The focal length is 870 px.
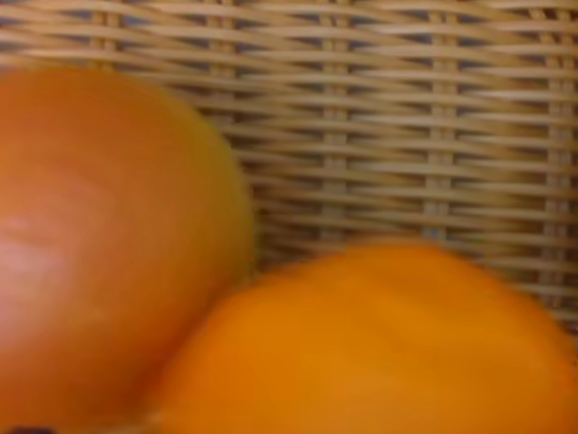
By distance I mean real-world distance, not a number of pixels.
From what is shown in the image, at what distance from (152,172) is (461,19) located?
0.277 ft

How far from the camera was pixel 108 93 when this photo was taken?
143 mm

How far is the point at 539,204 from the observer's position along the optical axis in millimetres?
181

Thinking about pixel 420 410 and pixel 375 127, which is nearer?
pixel 420 410

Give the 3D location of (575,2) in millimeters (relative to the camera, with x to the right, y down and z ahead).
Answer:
(60, -45, 182)

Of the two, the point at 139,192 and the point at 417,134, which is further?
the point at 417,134

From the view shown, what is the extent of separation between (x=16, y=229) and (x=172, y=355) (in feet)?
0.098

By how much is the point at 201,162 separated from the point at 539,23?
83 mm

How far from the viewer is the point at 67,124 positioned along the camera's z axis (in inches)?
5.39

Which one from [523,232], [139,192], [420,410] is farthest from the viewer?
[523,232]

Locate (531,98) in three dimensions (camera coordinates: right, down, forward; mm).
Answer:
(51, -25, 182)

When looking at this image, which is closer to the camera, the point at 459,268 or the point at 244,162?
the point at 459,268

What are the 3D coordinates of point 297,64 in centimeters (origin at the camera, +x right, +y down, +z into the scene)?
(0.2, -3.2, 18.6)

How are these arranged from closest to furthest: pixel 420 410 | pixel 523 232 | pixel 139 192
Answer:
pixel 420 410, pixel 139 192, pixel 523 232

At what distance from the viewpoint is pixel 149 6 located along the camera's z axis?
0.186m

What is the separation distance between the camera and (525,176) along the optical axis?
0.594 ft

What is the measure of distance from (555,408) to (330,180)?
0.078 m

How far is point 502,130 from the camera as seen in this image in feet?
0.596

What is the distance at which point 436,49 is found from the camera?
0.602 feet

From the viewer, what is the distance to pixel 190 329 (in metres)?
0.139

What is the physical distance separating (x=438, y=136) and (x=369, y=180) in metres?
0.017

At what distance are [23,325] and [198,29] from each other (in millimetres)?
79

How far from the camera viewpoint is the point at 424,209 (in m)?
0.182
